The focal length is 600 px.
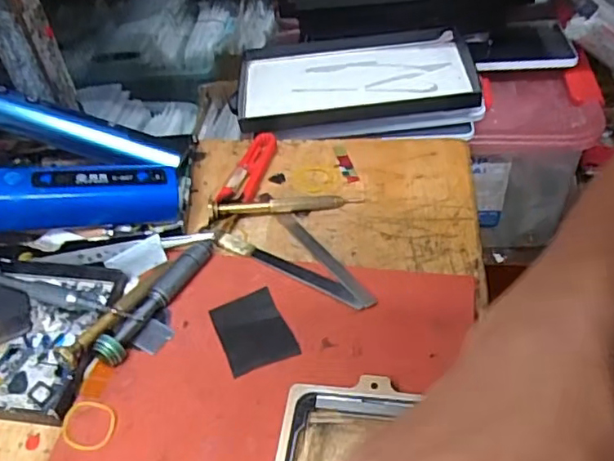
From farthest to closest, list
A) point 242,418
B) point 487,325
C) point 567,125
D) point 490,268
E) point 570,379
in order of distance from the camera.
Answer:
point 490,268, point 567,125, point 242,418, point 487,325, point 570,379

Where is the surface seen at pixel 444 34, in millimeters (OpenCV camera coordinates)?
(120, -170, 519)

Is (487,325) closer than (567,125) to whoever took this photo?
Yes

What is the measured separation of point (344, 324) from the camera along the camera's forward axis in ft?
1.108

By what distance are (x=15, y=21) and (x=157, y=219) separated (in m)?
0.154

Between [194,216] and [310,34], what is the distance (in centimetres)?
20.8

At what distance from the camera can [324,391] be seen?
0.993 ft

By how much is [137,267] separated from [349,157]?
0.568ft

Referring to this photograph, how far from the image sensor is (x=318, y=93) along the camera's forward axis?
0.496 metres

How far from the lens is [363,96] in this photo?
485 mm

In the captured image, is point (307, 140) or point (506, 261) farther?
point (506, 261)

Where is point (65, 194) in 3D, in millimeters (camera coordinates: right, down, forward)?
(-149, -22, 368)

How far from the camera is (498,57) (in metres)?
0.537

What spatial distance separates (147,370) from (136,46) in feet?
1.680

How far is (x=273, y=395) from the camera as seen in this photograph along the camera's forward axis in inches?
12.11

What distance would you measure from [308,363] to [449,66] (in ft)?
0.975

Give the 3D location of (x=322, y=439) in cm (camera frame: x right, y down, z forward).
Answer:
(0.8, 10.1, 29.0)

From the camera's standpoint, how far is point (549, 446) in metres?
0.171

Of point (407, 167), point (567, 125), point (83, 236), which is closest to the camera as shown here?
point (83, 236)

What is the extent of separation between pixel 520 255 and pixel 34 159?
0.454 metres

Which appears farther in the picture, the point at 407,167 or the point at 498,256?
the point at 498,256

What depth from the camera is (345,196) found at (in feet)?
1.373

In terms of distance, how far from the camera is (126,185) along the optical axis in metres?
0.382
